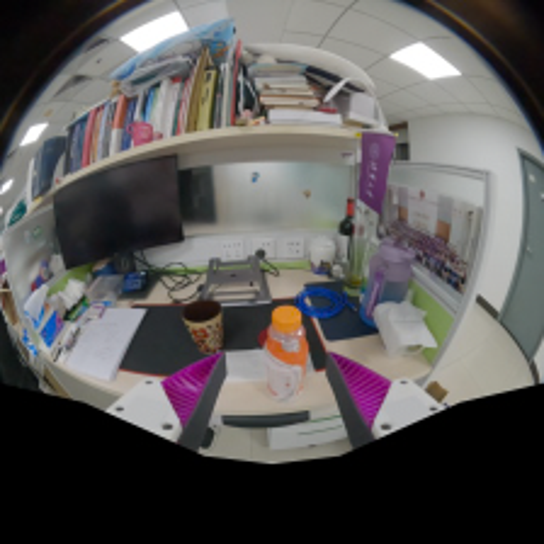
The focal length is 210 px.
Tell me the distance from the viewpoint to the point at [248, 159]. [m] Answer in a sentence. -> The point at [248, 159] lies at roughly 0.667 metres from the camera.
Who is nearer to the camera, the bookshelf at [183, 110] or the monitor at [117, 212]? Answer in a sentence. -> In the comparison between the bookshelf at [183, 110] and the monitor at [117, 212], the closer to the camera is the bookshelf.
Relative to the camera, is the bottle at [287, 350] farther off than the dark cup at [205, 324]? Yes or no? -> no
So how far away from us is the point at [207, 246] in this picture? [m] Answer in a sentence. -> The point at [207, 246] sits 0.779 metres from the camera.
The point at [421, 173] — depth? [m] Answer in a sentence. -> The camera sees the point at [421, 173] at a depth of 0.361 metres.
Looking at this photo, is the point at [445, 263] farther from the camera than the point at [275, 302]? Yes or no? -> no
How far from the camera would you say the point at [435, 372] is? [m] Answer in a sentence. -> The point at [435, 372] has a depth from the camera of 0.355 metres.
